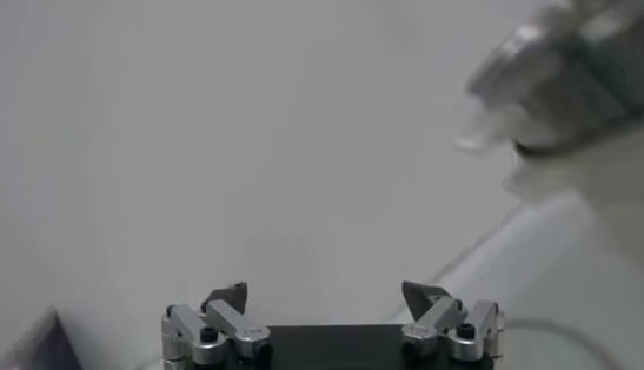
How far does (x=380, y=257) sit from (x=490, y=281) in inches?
7.14

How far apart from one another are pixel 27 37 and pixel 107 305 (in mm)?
503

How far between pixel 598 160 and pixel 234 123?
1.683 ft

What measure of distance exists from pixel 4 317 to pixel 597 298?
3.263ft

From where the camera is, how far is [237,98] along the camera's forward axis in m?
0.64

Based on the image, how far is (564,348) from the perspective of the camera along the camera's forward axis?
0.33 m

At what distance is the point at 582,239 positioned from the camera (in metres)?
0.44

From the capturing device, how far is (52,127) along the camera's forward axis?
0.68m

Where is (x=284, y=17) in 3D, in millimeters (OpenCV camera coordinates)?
(-60, -263, 614)

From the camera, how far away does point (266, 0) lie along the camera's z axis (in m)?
0.61

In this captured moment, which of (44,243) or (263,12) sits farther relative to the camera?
(44,243)

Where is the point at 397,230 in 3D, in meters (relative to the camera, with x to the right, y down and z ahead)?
(0.123, 0.075, 0.641)

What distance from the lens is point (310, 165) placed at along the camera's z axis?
64.4 centimetres

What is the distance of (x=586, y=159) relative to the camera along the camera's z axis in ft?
0.89

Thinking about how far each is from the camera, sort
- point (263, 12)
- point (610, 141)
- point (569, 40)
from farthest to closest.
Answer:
point (263, 12) → point (610, 141) → point (569, 40)

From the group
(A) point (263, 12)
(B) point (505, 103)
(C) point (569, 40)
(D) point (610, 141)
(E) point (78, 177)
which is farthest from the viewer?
(E) point (78, 177)

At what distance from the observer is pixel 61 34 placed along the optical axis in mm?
647

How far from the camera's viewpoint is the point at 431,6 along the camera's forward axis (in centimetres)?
59.0

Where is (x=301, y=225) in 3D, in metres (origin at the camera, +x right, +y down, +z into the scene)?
(-0.035, 0.070, 0.657)

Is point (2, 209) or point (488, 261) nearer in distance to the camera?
point (488, 261)

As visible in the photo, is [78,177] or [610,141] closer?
[610,141]

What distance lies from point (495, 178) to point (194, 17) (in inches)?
21.43

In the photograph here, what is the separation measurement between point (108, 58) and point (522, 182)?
2.153 ft
